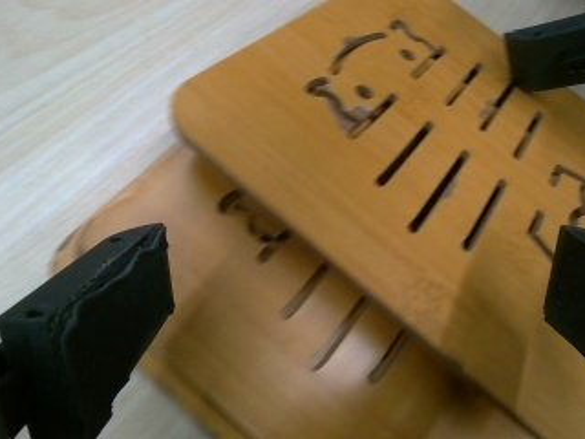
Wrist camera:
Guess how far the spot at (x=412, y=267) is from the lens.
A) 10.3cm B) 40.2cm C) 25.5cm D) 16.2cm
A

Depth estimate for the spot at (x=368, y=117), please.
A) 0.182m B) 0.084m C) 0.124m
C

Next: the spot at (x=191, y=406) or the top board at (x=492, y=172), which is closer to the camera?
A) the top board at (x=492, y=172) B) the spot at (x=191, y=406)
B

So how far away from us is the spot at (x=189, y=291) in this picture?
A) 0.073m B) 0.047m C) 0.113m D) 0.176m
C

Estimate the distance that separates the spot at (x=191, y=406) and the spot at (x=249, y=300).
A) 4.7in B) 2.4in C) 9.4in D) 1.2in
D

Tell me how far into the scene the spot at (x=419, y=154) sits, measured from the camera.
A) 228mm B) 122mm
B

